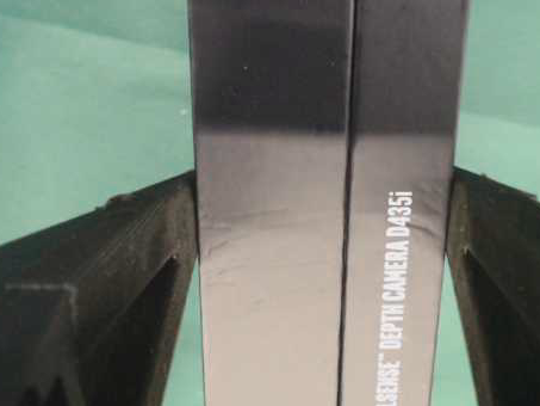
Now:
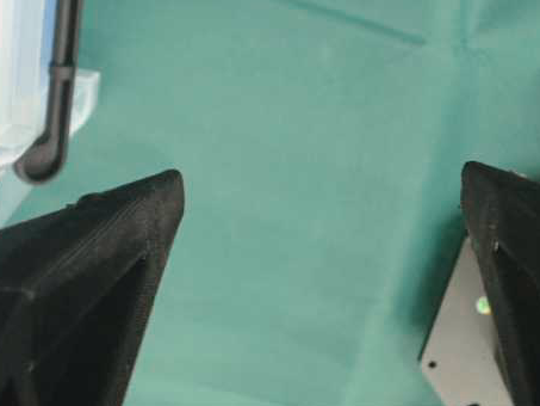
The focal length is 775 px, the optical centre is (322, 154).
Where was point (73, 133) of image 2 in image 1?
out of view
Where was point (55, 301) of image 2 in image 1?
on the gripper
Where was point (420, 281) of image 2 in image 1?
out of view
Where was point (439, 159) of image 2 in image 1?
out of view
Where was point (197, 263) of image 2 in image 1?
out of view
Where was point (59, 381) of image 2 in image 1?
on the gripper
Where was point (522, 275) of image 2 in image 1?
on the gripper
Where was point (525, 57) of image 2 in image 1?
out of view
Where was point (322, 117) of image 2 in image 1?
out of view
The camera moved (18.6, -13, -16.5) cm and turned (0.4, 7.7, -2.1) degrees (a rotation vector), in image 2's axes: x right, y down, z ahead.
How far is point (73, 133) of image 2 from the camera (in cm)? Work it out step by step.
Match in image 1: out of view, so can't triangulate
Estimated depth ~ 39.1 cm
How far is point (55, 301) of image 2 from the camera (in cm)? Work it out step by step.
Match in image 1: it moves with the camera, so can't triangulate
Estimated depth ~ 10.2 cm
